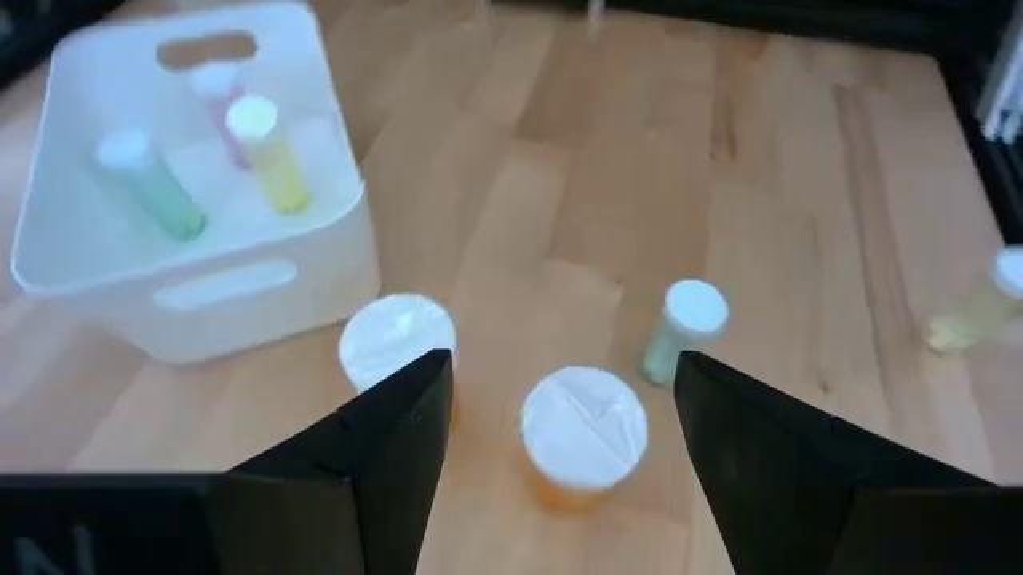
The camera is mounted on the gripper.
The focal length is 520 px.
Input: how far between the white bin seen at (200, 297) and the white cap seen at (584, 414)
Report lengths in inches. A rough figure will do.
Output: 7
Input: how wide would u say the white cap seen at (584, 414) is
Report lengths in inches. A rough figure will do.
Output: 2
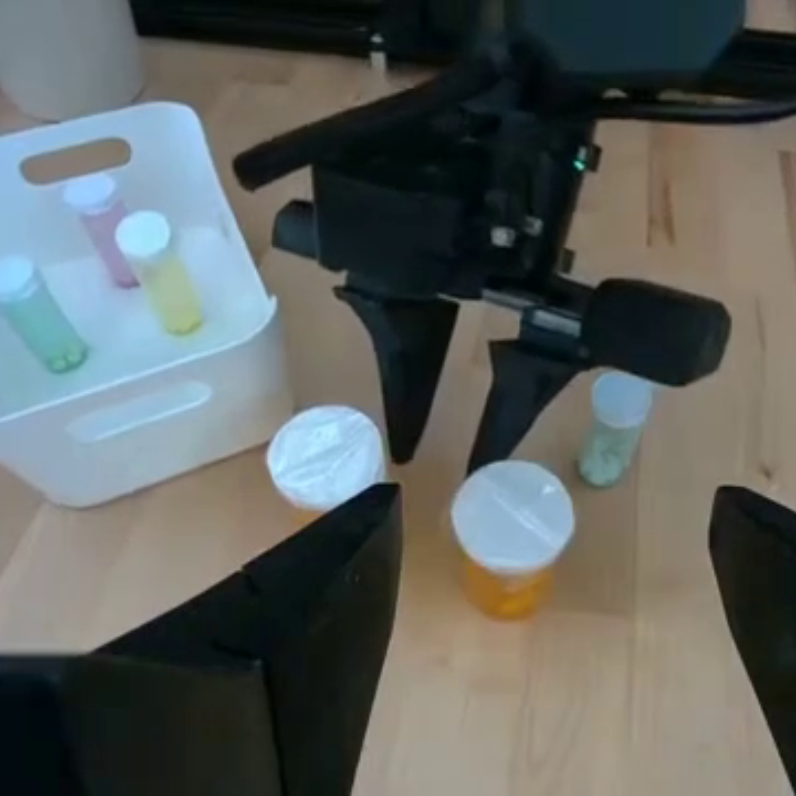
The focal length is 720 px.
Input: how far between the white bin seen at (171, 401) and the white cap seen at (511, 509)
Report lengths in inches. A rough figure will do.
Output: 6
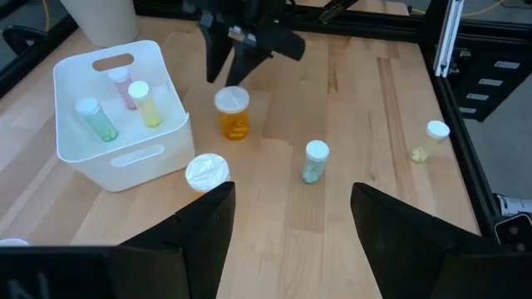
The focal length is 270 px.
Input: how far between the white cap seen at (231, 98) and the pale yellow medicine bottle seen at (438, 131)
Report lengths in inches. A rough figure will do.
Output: 10
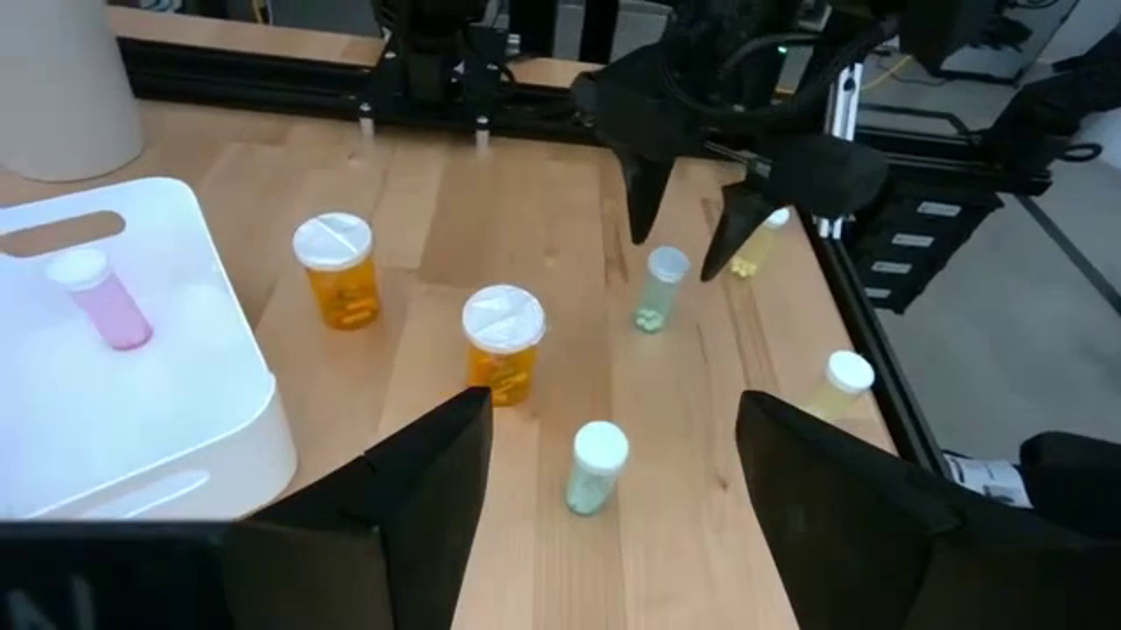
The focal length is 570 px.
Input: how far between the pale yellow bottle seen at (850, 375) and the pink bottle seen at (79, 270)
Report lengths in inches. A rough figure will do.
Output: 17
